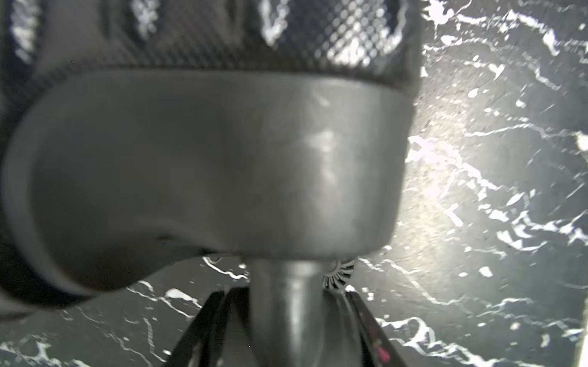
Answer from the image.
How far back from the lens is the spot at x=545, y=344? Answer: 25.2 centimeters
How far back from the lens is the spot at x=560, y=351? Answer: 25.1 centimeters
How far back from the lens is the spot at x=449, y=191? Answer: 25.0 centimeters
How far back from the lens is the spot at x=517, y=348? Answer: 25.3 centimeters
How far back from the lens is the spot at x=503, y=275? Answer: 25.1 centimeters
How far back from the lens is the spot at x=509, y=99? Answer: 24.3 centimeters
